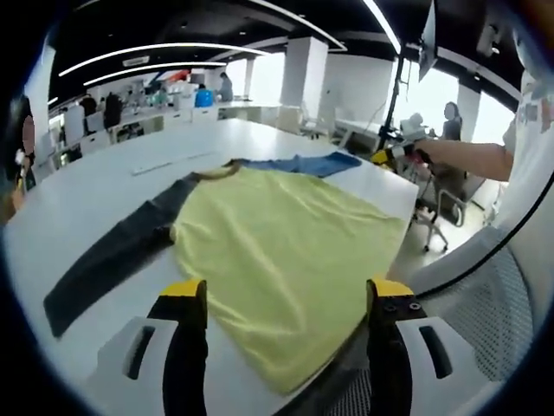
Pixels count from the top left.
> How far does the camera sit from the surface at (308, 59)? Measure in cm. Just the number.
306.8
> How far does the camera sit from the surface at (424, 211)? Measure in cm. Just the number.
171.4
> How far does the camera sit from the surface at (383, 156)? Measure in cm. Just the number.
42.7
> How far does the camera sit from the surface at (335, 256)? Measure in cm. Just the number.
24.0
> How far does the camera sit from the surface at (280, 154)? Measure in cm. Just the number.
56.9
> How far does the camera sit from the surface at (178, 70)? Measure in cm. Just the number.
417.9
